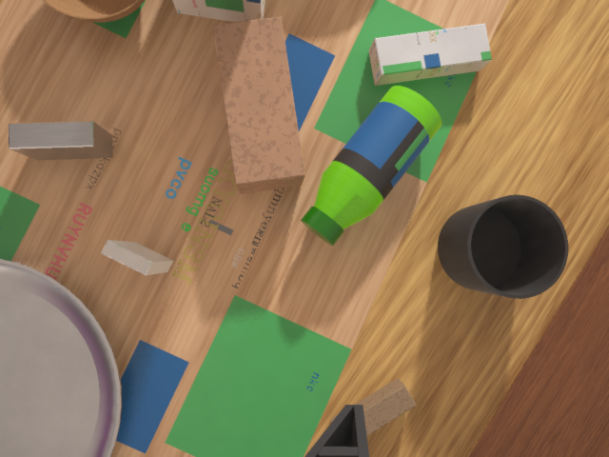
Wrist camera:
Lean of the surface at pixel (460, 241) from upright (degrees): 1
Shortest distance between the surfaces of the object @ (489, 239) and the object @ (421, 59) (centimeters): 11
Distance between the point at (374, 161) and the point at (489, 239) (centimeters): 12
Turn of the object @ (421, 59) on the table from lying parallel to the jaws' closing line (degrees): 10
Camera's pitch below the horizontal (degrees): 85
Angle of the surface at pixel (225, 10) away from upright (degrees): 0
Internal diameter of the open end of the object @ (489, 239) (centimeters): 6
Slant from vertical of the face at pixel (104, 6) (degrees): 90
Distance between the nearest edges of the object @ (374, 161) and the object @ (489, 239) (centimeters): 5
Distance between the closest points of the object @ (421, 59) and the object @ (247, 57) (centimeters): 7
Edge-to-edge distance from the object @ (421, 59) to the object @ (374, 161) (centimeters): 1
